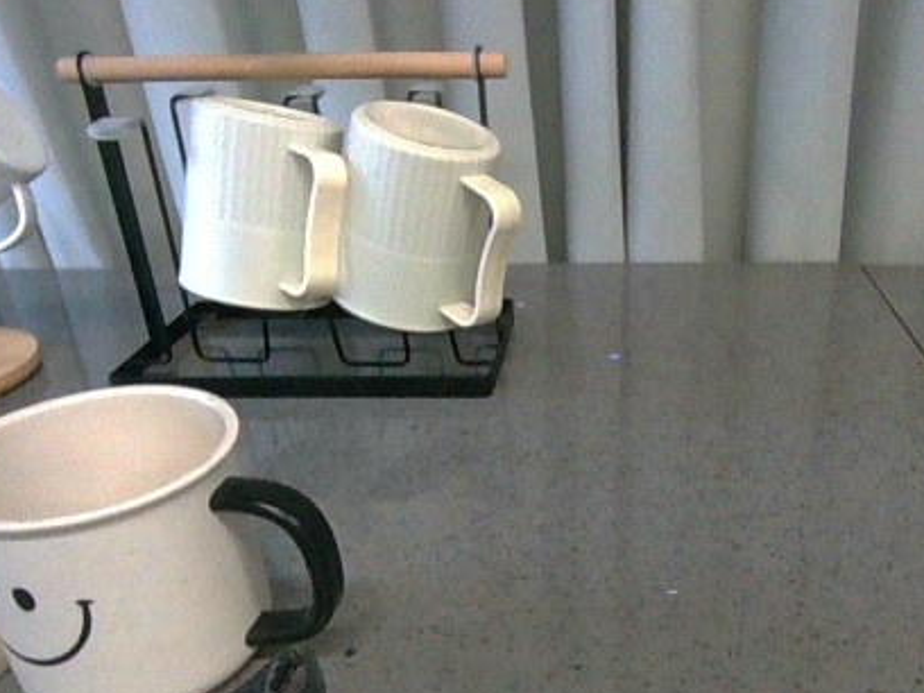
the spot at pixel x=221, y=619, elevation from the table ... 30 mm
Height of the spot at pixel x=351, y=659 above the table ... 0 mm
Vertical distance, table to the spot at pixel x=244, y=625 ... 21 mm
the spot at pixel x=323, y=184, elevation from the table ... 127 mm
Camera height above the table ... 227 mm
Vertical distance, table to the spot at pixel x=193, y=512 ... 74 mm
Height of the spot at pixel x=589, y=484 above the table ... 0 mm
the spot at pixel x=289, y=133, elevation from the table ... 147 mm
